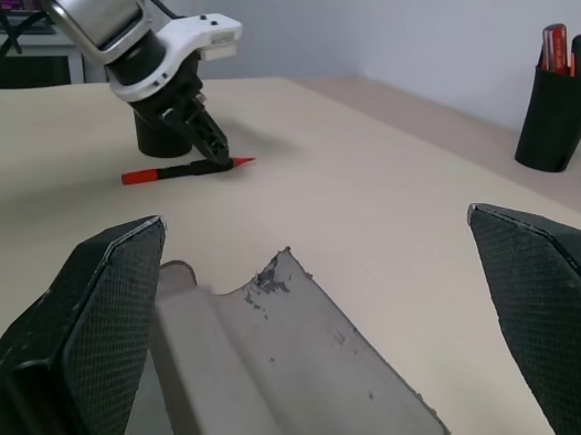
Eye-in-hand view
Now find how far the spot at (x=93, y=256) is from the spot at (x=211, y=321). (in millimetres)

192 millimetres.

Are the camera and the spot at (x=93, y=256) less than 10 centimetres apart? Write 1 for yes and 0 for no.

1

